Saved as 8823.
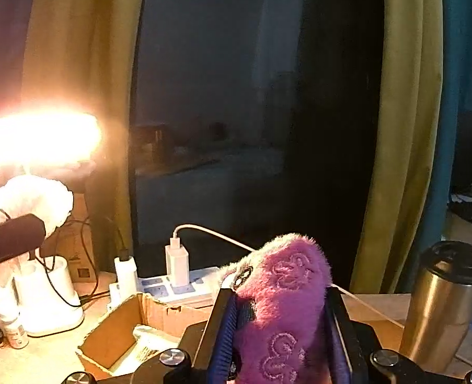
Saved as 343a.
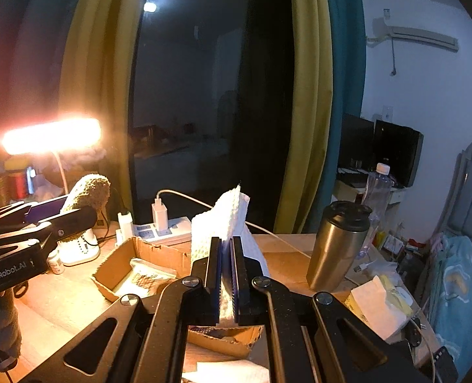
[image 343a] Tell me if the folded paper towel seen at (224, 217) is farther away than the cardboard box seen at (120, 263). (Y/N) N
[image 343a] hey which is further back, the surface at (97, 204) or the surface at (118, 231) the surface at (118, 231)
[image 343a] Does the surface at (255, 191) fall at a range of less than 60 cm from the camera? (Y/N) N
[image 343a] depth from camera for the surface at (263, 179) 99.4 cm
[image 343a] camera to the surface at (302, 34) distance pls 64.5 cm
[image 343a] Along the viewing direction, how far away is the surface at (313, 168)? 89.3 cm
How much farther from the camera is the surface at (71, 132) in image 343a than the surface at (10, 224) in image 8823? 6.0 cm
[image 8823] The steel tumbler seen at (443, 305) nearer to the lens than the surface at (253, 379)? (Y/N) N
